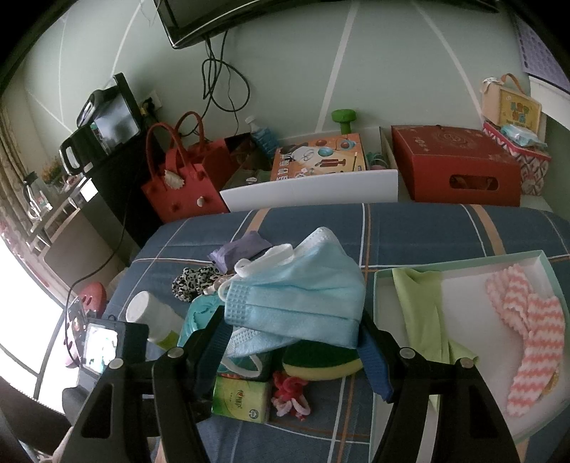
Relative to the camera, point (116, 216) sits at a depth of 0.522 metres.
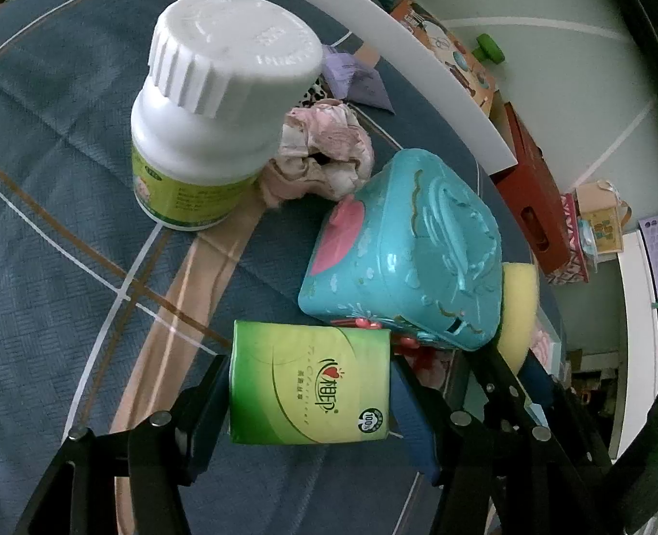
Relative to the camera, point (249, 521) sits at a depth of 0.113 metres.
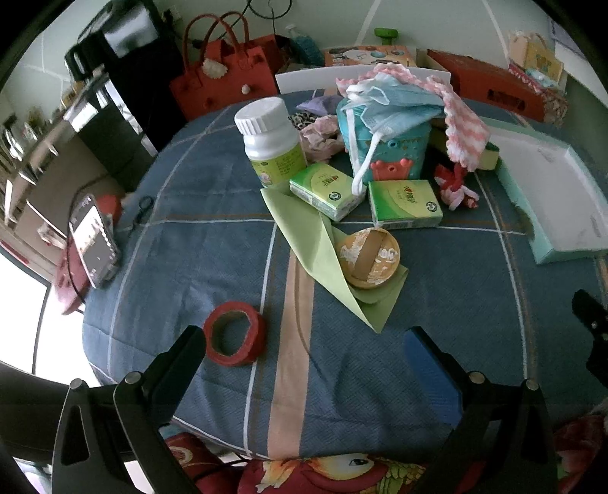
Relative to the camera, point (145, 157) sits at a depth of 0.705 metres.
